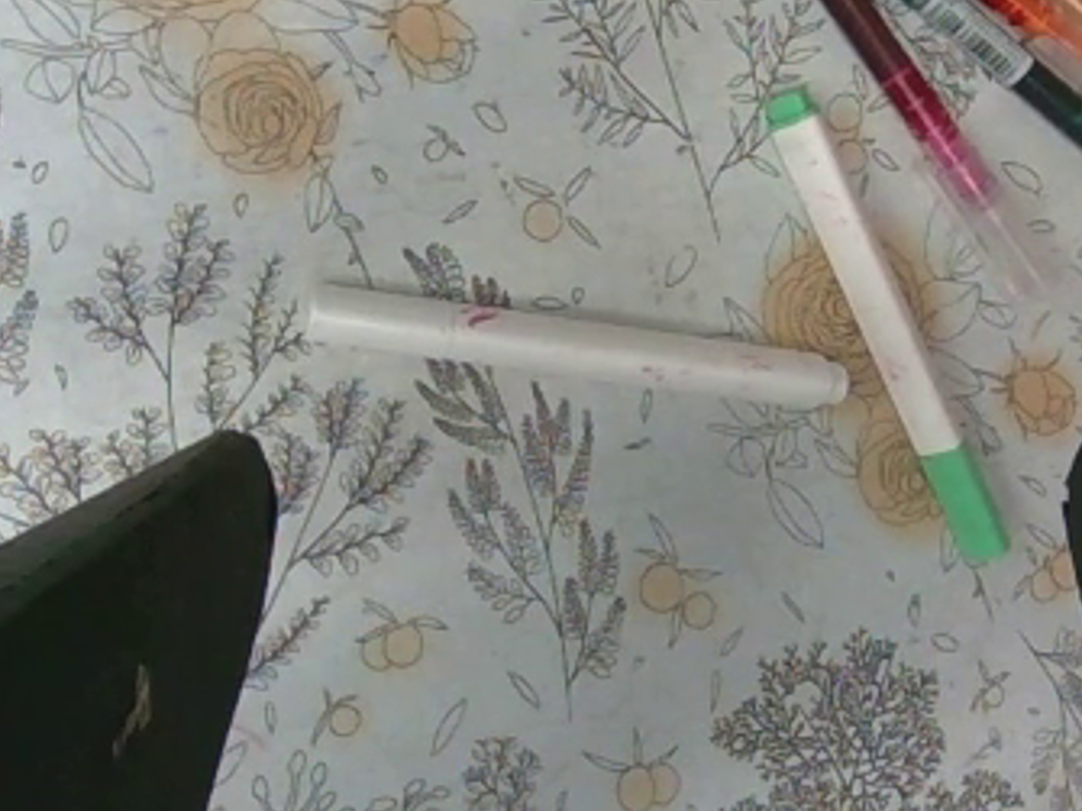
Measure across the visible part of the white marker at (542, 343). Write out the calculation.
Physical span ≈ 12.2 cm
Edges: (307, 311), (847, 386)
Span in the image = √((847 − 307)² + (386 − 311)²) = 545 px
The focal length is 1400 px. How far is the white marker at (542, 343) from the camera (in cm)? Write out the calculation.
Distance = focal length × physical span / span in the image = 1400 × 12.2 / 545 = 31.3 cm
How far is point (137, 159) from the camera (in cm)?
29.0
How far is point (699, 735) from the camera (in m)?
0.329
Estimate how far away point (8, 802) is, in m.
0.091
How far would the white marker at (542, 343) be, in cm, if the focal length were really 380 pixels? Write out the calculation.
Distance = focal length × physical span / span in the image = 380 × 12.2 / 545 = 8.5 cm
